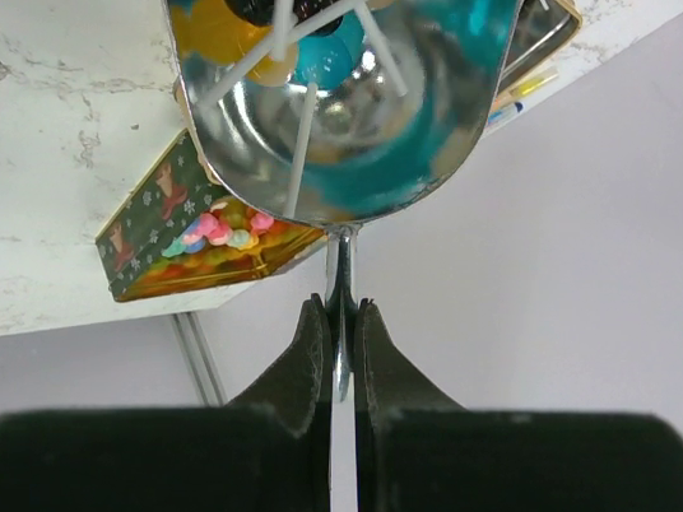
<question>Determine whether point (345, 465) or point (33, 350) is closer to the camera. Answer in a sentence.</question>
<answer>Point (345, 465) is closest.</answer>
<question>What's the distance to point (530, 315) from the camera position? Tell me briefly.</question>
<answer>Roughly 548 millimeters from the viewpoint.</answer>
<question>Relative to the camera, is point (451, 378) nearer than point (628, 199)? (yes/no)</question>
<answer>no</answer>
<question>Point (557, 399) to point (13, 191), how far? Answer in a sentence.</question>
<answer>That's roughly 524 millimeters.</answer>
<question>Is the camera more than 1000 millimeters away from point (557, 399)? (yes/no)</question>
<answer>no</answer>
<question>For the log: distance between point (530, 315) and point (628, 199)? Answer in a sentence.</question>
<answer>They're about 158 millimeters apart.</answer>
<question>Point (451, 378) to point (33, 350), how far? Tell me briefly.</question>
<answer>~501 millimeters</answer>
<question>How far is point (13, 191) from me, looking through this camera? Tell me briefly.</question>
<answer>Maybe 308 millimeters.</answer>
